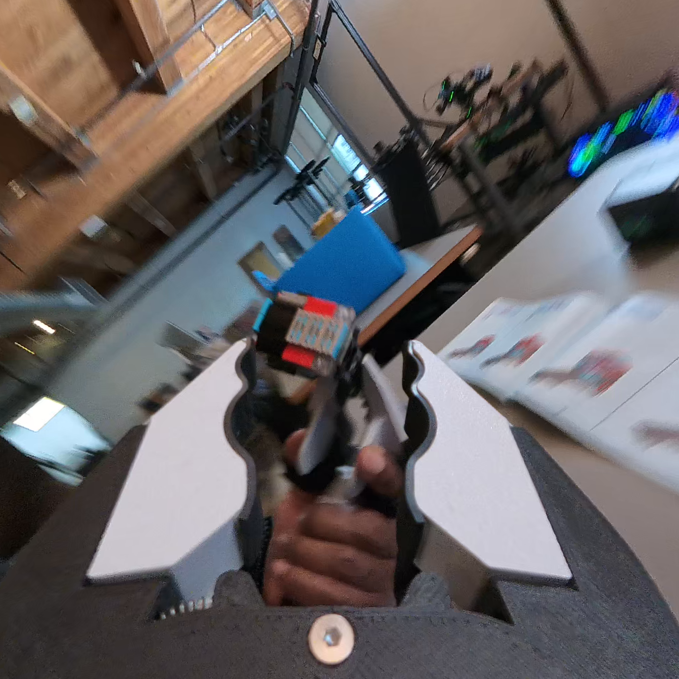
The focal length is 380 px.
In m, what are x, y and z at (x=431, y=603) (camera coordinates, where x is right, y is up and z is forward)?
(0.014, -0.040, 0.054)

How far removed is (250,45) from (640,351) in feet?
17.560

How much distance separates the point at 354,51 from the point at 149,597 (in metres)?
5.160

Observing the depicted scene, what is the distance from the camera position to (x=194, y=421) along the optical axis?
0.295 ft

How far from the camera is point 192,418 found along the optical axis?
91 mm

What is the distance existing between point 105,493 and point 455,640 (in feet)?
0.216

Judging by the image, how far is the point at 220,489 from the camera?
0.236 ft

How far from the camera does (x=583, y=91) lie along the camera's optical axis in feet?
9.185

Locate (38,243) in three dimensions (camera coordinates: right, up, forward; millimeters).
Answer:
(-3207, 977, 4117)

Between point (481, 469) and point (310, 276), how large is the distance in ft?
3.896

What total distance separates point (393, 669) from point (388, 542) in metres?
0.192

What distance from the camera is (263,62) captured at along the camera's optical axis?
4505 millimetres

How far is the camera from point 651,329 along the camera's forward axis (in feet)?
0.982

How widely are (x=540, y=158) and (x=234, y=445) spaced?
10.849ft

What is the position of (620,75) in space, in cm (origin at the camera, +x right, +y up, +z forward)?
(174.9, 161.6, 260.9)

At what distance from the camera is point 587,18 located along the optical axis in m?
2.555

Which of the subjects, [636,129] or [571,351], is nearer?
[571,351]

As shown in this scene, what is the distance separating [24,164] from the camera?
3.859 metres

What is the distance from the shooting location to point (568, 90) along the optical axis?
281.5 centimetres
